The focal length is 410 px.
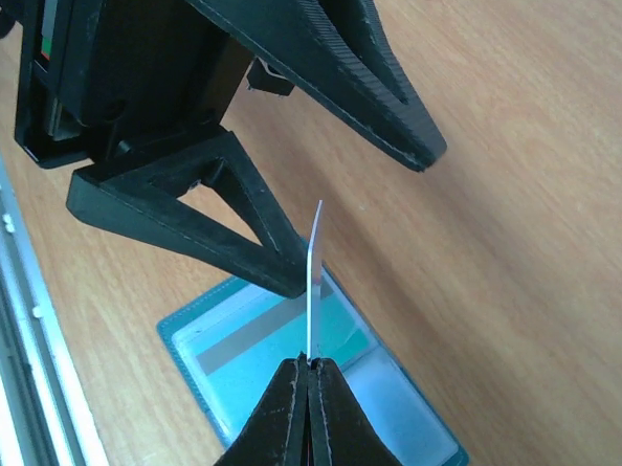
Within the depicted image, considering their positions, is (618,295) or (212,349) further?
(618,295)

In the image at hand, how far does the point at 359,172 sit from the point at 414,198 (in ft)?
0.137

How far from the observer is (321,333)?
23.2 cm

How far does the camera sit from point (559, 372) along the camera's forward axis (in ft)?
0.768

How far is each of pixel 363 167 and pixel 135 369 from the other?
0.195 meters

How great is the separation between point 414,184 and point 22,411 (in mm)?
275

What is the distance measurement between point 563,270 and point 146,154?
0.254 metres

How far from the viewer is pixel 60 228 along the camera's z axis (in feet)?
0.886

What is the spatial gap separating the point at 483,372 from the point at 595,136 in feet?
0.657

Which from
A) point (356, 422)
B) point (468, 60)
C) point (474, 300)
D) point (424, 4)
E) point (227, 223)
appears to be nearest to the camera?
point (356, 422)

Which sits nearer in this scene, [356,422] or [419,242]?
[356,422]

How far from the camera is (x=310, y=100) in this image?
31.7 centimetres

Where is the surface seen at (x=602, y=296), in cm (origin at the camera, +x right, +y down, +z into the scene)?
(17.9, 3.9, 25.3)

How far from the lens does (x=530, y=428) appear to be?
222 millimetres

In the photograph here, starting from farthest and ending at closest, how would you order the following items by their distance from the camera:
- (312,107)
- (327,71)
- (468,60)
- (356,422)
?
(468,60), (312,107), (327,71), (356,422)

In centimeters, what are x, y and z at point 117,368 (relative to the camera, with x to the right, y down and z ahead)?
(-11.1, 7.8, 23.3)

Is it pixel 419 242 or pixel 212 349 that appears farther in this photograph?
pixel 419 242

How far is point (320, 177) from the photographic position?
0.288m

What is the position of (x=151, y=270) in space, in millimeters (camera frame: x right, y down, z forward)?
(-101, 24, 258)

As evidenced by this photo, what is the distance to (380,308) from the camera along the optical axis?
0.249 meters

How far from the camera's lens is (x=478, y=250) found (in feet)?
0.870

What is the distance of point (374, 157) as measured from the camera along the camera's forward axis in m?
0.295

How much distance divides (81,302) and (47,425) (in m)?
0.070
